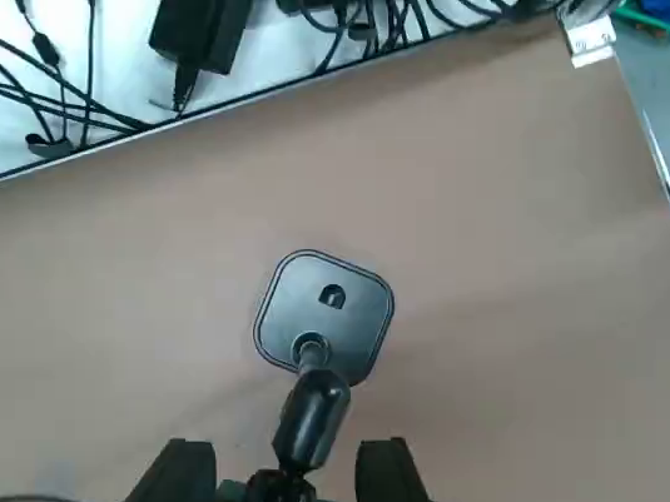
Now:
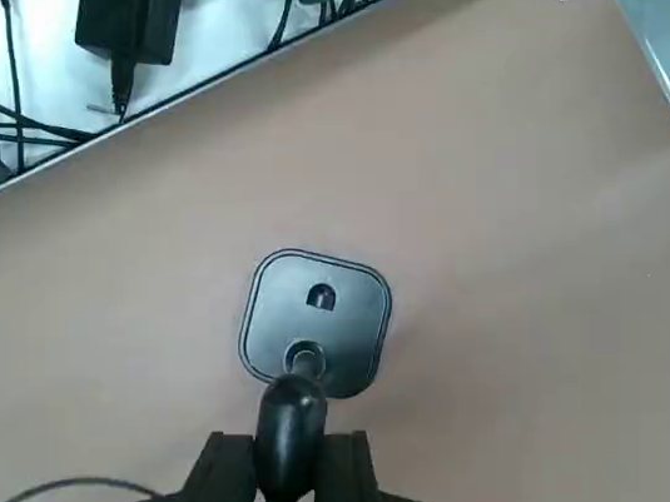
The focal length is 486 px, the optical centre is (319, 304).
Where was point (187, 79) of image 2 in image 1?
[241, 88]
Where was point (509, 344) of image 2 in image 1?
[491, 361]
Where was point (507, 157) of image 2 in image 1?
[512, 196]
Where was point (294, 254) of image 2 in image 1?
[313, 255]
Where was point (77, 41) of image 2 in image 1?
[149, 43]
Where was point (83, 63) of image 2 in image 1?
[152, 62]
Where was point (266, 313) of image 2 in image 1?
[281, 304]
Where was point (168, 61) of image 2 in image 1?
[226, 71]
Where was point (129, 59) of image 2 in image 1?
[193, 65]
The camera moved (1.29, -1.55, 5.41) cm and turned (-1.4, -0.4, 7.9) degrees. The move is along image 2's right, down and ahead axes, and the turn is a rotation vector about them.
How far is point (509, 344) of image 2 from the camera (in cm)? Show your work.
In image 1: (491, 361)
Lens distortion: small
Without the rotation = (491, 361) rotated by (1.4, 0.4, -7.9) degrees = (500, 325)
Parallax in y = 325 - 344 = -19 px
Pixels from centre = 325 - 304 = 21 px
Depth = (focal length * move down - pixels from centre * move ahead) / parallax = (486 * (-1.55) - 21 * 5.41) / (-19) = (-753.3 - 113.61) / (-19) = -866.91 / (-19) = 45.6 cm
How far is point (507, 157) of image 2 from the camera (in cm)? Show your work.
In image 1: (512, 196)
Lens distortion: small
Without the rotation = (512, 196) rotated by (1.4, 0.4, -7.9) degrees = (500, 157)
Parallax in x = 500 - 507 = -7 px, too small to triangulate
Depth by eye: about 45.3 cm
